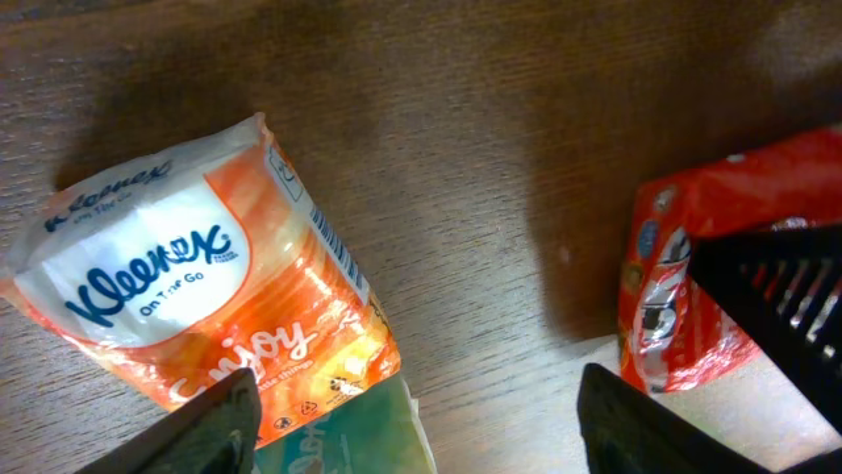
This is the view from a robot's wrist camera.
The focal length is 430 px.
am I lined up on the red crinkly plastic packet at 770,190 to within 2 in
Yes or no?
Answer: No.
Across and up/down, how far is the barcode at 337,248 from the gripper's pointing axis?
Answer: 1.8 cm left; 2.7 cm up.
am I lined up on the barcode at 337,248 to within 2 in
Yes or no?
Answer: Yes.
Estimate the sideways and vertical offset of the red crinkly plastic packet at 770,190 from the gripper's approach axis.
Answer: 11.1 cm right; 2.7 cm up.
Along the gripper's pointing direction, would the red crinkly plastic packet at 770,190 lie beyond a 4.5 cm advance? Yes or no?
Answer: Yes.
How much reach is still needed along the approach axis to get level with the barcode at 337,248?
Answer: ~1.6 cm.
